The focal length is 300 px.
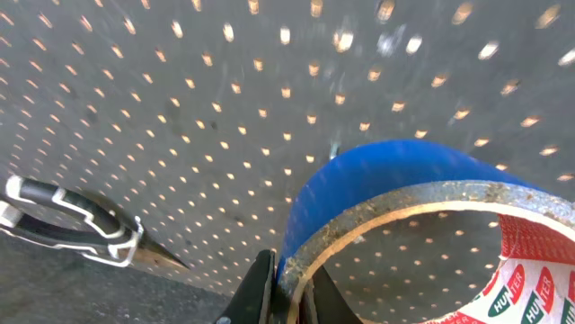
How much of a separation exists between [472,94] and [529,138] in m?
0.033

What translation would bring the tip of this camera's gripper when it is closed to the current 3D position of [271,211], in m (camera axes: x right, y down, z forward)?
(-0.010, 0.003, 0.112)

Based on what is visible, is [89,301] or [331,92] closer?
[331,92]

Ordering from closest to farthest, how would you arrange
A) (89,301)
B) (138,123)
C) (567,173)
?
(567,173)
(138,123)
(89,301)

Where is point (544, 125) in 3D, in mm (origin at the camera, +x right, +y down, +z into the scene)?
(110, -17, 124)

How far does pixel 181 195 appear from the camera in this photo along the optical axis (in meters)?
0.229

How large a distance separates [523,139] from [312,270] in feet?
0.392

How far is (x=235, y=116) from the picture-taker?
166 millimetres

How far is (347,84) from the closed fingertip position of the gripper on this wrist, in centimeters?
8.3

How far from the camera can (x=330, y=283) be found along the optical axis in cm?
7.6

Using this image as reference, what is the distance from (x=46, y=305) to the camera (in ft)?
1.101

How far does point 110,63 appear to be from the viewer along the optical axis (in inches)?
6.50

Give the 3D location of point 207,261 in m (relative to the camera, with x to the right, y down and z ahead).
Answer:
(-0.077, 0.096, 0.291)

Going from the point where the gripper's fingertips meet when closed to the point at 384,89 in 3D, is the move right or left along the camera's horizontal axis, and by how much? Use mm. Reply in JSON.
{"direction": "right", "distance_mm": 45}

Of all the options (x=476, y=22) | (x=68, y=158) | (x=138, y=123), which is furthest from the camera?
(x=68, y=158)

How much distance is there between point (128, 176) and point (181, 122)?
0.285 feet

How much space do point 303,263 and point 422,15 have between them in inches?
4.05

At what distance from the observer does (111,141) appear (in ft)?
0.684

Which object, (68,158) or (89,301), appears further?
(89,301)

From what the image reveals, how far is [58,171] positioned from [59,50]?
0.129m

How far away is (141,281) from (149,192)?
17.2cm

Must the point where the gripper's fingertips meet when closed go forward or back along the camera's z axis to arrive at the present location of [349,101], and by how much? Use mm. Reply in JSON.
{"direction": "forward", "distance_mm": 43}

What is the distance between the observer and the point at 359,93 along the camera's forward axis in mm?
139

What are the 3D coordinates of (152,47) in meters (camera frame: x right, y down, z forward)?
(-0.069, -0.061, 0.152)

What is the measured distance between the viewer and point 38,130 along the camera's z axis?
0.735 feet

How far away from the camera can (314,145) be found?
16.3 cm
